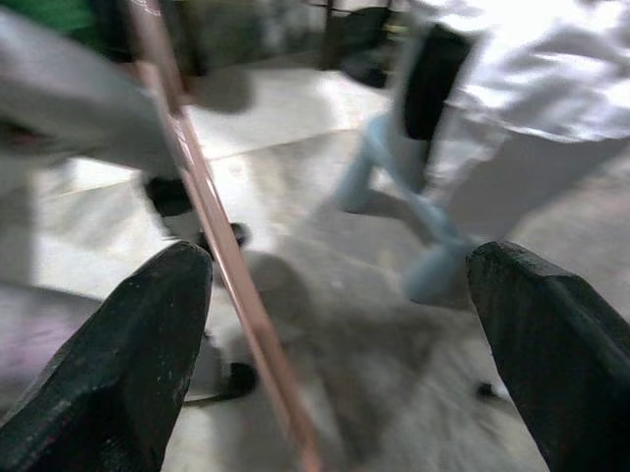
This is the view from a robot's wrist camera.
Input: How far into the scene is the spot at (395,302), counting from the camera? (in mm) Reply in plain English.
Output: 860 mm from the camera.
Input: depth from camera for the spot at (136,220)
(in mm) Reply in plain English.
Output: 904 mm.
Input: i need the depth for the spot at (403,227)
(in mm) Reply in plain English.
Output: About 907 mm.
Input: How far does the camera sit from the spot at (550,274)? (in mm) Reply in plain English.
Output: The camera is 74 mm from the spot at (550,274).
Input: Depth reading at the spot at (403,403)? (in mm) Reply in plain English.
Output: About 807 mm.
